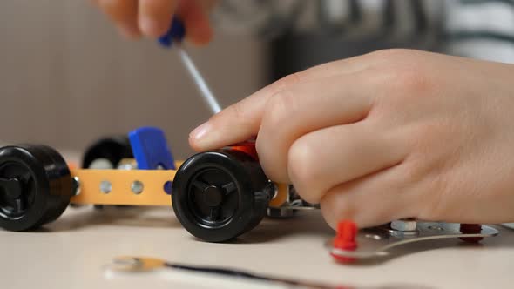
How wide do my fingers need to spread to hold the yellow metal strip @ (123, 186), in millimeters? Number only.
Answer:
11
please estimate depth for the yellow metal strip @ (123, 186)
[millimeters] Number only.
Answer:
292
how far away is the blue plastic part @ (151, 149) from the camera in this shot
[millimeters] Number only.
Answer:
310
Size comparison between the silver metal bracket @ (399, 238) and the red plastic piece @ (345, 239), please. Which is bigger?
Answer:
silver metal bracket
